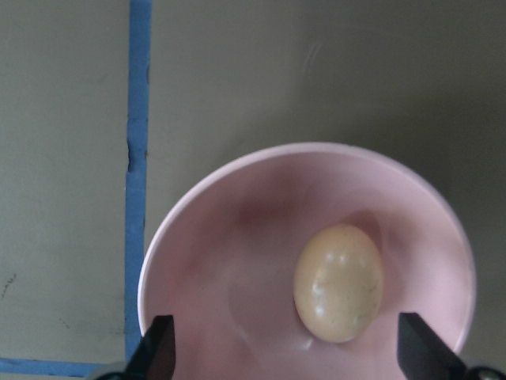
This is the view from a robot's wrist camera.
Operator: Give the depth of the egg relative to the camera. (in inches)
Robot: 6.6 in.
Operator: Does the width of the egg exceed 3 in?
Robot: No.
